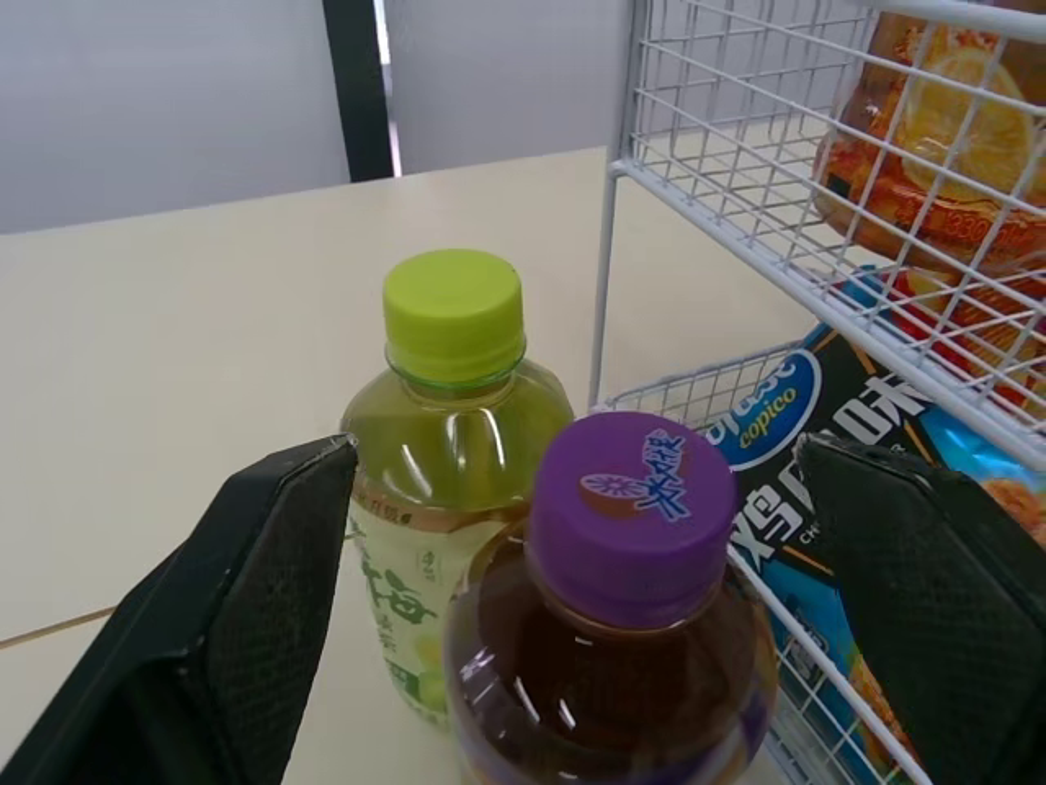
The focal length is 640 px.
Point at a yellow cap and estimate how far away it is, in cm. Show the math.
Location: (451, 301)
Edge pixels: (385, 322), (522, 311)
Size in the image = √((522 − 385)² + (322 − 311)²) = 137 px
Actual size ≈ 2.8 cm
Distance from the camera = focal length × actual size / size in the image = 640 × 2.8 / 137 = 13.1 cm
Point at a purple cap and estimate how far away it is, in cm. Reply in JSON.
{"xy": [633, 511], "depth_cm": 8.7}
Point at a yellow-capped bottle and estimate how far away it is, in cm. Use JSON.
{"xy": [455, 426], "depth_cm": 14.1}
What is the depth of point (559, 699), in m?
0.10
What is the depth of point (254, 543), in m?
0.07
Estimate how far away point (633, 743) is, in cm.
9.5
